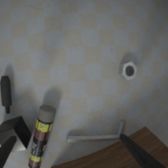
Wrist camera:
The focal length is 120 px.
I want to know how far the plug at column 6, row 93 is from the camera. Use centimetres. 10.7 centimetres, roughly.
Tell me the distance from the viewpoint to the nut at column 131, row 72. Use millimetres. Roughly 137 millimetres from the viewpoint.
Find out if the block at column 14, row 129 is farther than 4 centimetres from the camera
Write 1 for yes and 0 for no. 1
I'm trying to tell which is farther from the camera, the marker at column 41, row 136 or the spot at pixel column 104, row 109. The spot at pixel column 104, row 109 sits farther back.
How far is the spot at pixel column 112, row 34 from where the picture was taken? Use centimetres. Somewhere near 12.9 centimetres.
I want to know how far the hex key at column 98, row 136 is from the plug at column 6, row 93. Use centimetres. About 12.6 centimetres apart.
